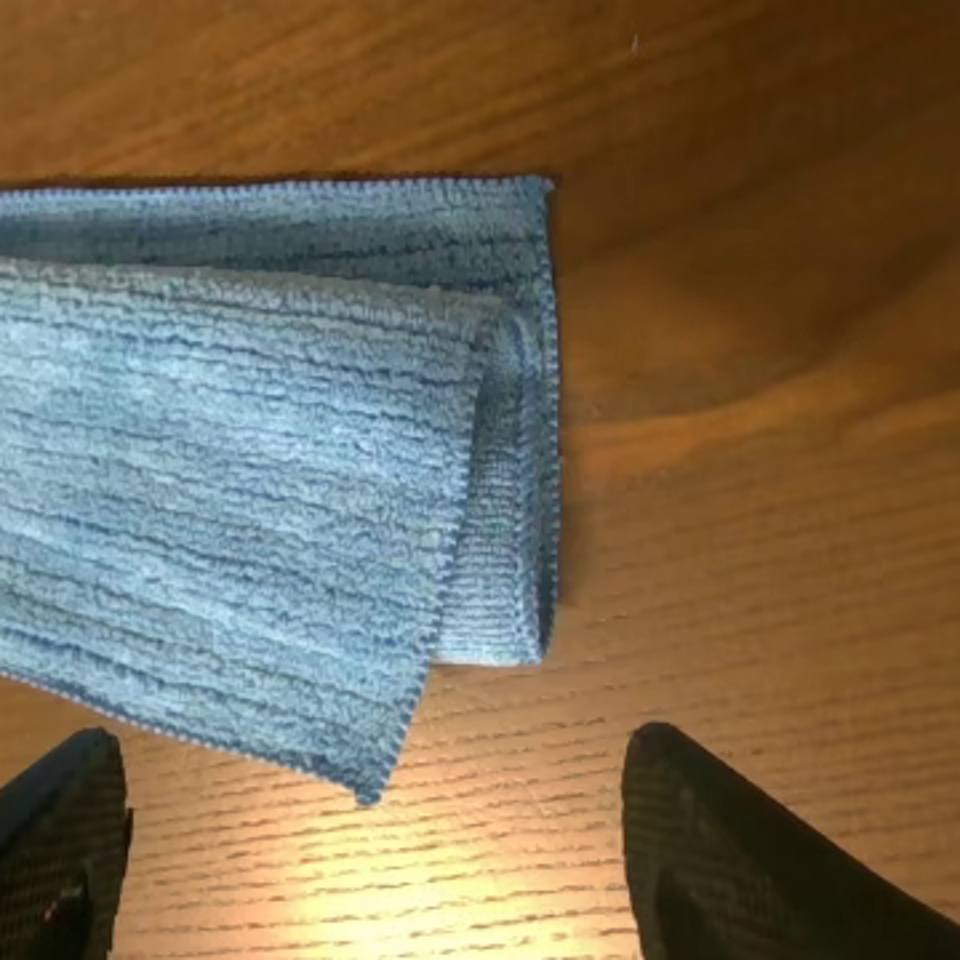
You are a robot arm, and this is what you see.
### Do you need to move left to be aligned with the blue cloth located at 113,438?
yep

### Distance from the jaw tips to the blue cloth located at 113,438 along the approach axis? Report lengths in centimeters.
10.1

